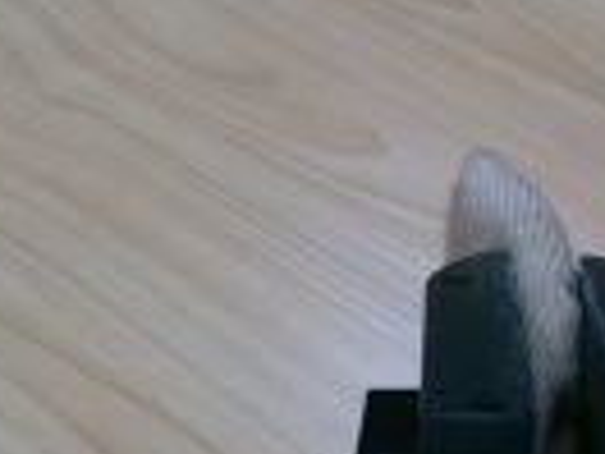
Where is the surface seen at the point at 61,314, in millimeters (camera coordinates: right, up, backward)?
(-58, -22, -257)

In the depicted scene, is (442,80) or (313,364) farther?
(442,80)

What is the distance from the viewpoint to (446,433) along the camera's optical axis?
78 mm

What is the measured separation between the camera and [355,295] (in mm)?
250

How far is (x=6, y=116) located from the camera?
0.30 m

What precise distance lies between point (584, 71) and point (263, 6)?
4.03 inches

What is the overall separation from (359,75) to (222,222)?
65 mm

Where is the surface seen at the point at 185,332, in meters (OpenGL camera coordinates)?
(-0.027, -0.026, -0.249)

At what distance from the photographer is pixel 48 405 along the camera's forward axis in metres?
0.24

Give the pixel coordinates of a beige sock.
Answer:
(511,249)

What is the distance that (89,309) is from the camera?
0.26 meters

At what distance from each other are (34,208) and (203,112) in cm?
5.4

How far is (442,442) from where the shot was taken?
78 mm

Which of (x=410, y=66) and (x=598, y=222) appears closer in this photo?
(x=598, y=222)

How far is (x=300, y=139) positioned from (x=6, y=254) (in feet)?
0.27

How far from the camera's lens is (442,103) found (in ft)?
0.95

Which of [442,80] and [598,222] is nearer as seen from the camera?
[598,222]

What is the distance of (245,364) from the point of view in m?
0.24
